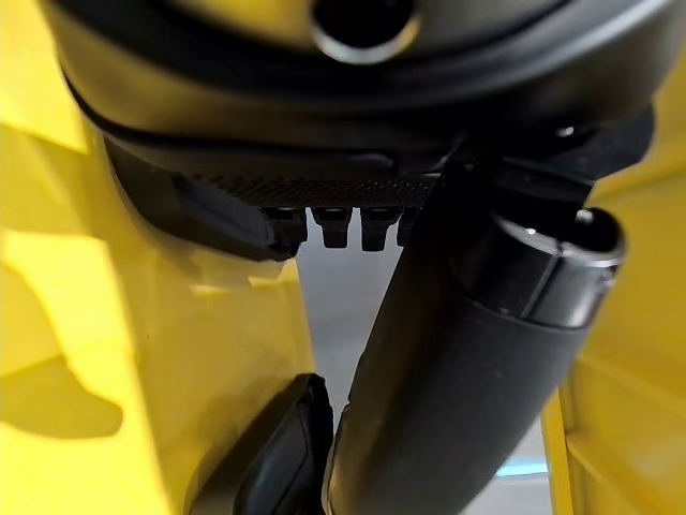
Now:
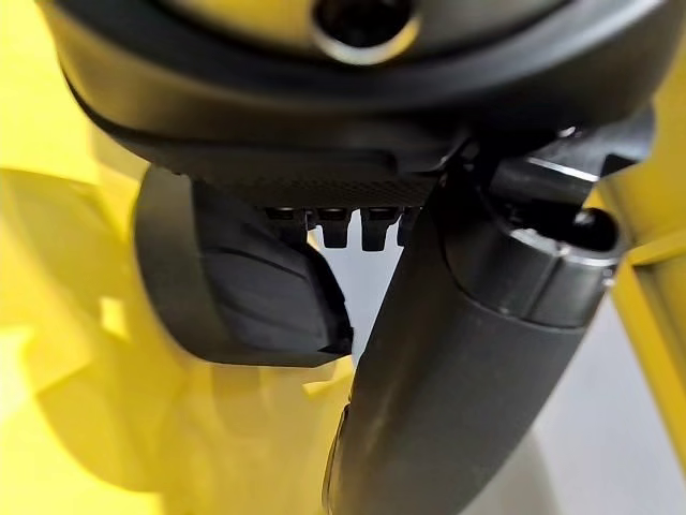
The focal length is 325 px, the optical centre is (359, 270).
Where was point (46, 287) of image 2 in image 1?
[46, 148]
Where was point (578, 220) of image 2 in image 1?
on the gripper
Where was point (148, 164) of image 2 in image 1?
hidden
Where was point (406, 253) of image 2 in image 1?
on the gripper
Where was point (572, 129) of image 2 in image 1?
on the gripper
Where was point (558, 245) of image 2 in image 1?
on the gripper
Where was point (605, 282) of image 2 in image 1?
on the gripper
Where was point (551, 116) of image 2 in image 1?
on the gripper
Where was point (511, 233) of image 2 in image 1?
on the gripper
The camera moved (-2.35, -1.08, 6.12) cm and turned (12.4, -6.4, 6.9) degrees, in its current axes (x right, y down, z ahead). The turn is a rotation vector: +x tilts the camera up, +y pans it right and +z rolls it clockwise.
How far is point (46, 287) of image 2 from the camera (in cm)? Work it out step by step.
Match in image 1: (46, 148)
Lens distortion: small
Without the rotation = (46, 148) rotated by (-12.4, 6.4, -6.9) degrees = (113, 261)
Shift in x = 113 − 46 = 67 px
Pixels from centre = 113 − 359 = -246 px
Depth = (focal length × move right − pixels from centre × move ahead) / shift = (325 × (-2.35) − (-246) × 6.12) / 67 = (-763.75 − (-1505.52)) / 67 = 741.77 / 67 = 11.1 cm
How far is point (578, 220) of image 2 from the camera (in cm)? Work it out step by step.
Match in image 1: it moves with the camera, so can't triangulate
Depth ≈ 5.5 cm
